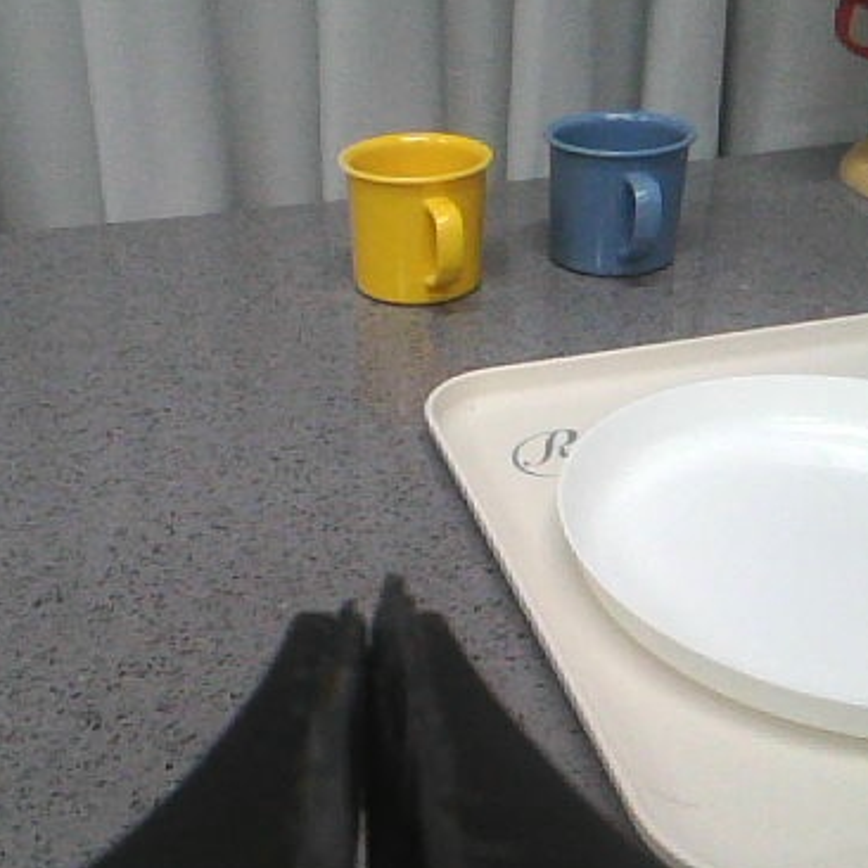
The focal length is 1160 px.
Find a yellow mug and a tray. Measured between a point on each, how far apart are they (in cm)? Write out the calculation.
Yellow mug: pixel (416, 186), depth: about 55.1 cm
Tray: pixel (781, 814), depth: about 29.6 cm
Offset across the image: about 22.9 cm
Depth offset = 55.1 - 29.6 = 25.5 cm
Distance = sqrt(offset across the image^2 + depth offset^2) = sqrt(22.9^2 + 25.5^2) = 34.3 cm
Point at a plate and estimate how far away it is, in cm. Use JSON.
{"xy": [859, 556], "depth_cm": 38.5}
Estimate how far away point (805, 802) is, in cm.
29.9
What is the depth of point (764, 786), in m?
0.304
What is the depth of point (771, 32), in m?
0.753
